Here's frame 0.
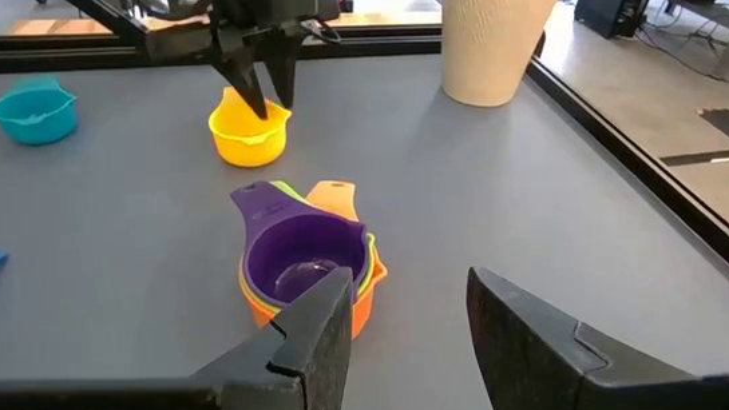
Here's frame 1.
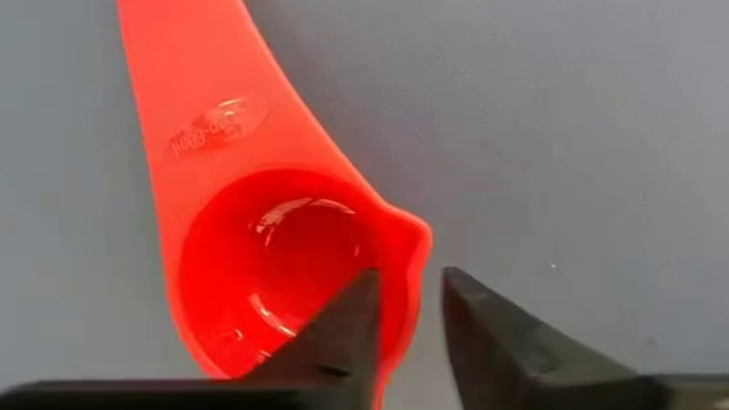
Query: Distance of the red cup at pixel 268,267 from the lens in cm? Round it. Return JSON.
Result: {"value_cm": 12}
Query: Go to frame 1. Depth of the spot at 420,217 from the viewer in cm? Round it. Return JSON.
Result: {"value_cm": 12}
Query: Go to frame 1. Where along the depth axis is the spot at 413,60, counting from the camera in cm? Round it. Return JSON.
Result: {"value_cm": 12}
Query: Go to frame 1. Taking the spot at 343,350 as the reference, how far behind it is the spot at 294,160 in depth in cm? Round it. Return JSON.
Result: {"value_cm": 4}
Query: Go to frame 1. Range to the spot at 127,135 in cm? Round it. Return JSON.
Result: {"value_cm": 13}
